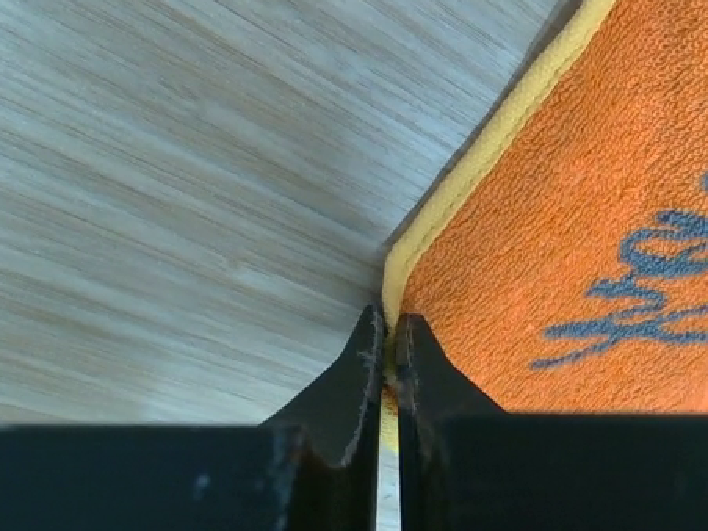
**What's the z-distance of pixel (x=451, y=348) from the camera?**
About 16.0 cm from the camera.

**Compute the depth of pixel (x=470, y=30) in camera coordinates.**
About 12.2 cm.

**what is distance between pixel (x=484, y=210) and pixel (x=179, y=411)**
8.9 cm

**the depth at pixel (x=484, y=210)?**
Roughly 14.2 cm.

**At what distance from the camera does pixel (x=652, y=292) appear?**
16.1 cm or so.

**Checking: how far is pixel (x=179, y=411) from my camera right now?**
That's 15.5 cm.

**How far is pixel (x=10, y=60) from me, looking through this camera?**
I'd say 11.2 cm.

